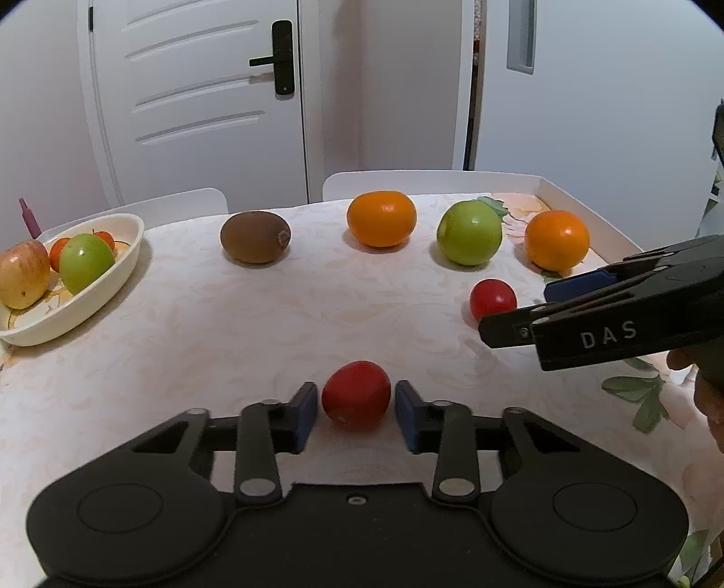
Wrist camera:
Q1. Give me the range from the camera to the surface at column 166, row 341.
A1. 20.1 cm

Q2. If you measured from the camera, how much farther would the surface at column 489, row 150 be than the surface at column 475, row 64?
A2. 7.5 cm

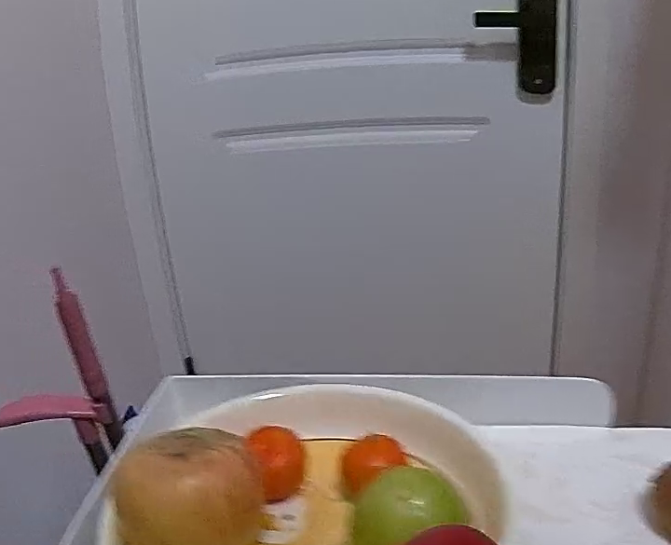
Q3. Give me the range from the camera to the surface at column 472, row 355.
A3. 137.4 cm

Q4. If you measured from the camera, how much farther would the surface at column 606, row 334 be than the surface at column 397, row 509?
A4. 102.8 cm

